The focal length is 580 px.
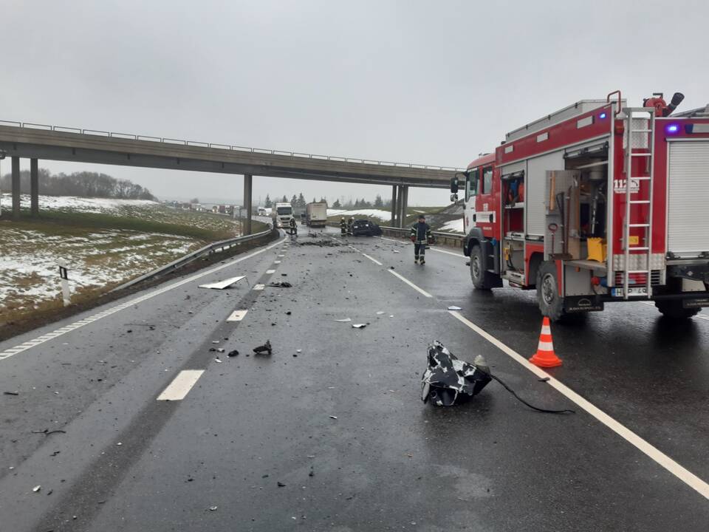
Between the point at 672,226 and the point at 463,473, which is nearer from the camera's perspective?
the point at 463,473

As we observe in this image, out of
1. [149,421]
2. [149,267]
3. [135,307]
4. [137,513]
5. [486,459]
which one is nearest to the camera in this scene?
[137,513]

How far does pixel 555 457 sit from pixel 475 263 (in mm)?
9728

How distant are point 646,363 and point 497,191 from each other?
5.69 meters

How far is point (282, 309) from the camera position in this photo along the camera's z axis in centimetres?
1096

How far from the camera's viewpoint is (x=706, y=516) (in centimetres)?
330

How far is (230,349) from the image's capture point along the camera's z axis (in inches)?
300

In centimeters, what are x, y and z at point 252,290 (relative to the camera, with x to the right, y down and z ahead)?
(-242, 59, 1379)

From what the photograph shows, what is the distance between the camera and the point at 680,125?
736 cm

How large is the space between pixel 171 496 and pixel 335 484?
103 cm

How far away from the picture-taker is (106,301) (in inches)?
475

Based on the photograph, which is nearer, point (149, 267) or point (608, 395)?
point (608, 395)

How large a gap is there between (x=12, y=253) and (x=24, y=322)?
1519cm

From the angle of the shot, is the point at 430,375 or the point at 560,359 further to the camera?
the point at 560,359

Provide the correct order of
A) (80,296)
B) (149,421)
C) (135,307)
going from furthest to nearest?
(80,296) → (135,307) → (149,421)

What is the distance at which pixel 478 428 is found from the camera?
4781mm

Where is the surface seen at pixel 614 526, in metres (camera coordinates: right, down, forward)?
(1.45, 1.45, 3.23)

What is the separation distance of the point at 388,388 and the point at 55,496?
3.19 meters

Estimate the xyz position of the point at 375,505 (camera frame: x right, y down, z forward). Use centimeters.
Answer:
(13, 144, 349)

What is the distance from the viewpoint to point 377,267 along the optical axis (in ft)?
65.6

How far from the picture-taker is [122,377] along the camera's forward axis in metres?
6.26

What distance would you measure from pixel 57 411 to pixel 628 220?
678 cm

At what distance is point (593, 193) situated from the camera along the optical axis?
27.8 feet
